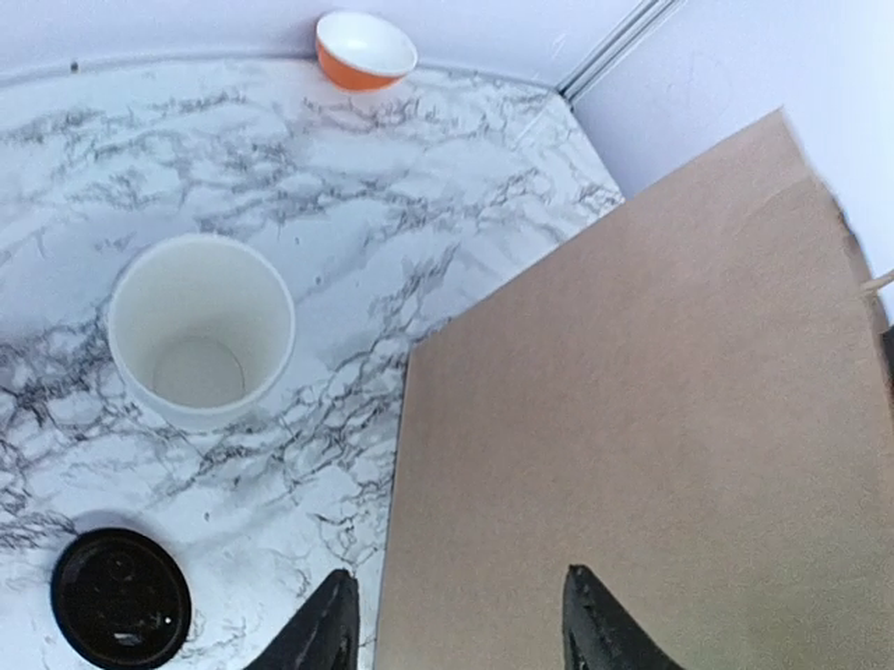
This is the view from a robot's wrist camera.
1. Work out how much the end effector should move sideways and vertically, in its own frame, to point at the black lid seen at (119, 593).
left 20.7cm and down 14.0cm
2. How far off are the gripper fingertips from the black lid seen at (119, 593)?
25.9cm
